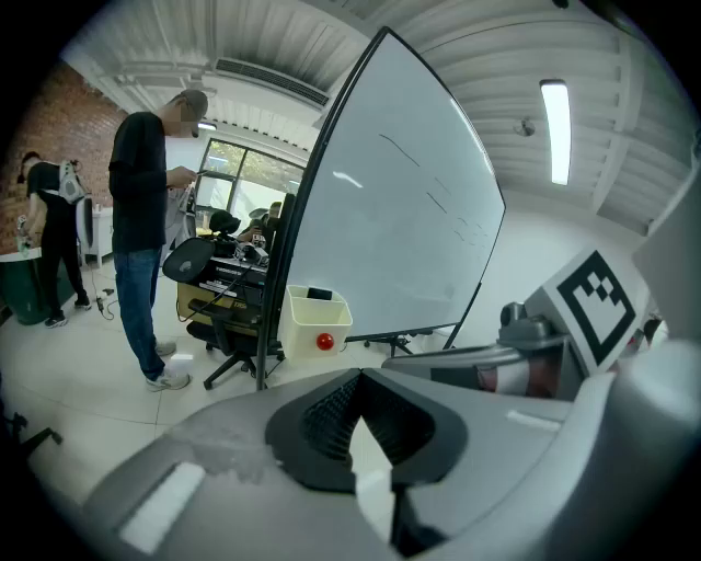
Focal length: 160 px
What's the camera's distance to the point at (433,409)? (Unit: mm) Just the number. 53
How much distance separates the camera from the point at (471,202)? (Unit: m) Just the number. 0.544
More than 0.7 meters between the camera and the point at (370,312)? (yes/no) No
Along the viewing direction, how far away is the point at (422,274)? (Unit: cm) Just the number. 53.5
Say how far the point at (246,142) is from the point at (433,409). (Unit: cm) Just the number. 526.4
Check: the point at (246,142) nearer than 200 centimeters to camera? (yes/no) No
